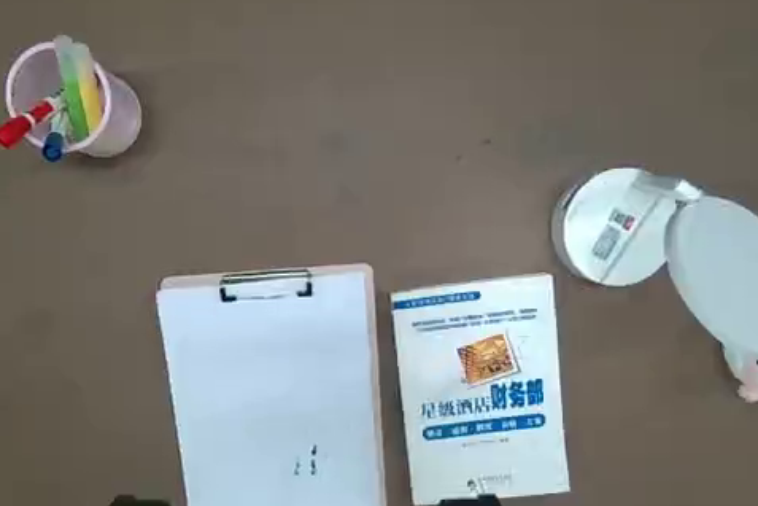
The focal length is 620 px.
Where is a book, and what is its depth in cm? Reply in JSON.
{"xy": [482, 389], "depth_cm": 65.4}
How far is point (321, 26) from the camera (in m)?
0.604
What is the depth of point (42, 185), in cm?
62.5
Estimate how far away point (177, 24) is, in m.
0.602
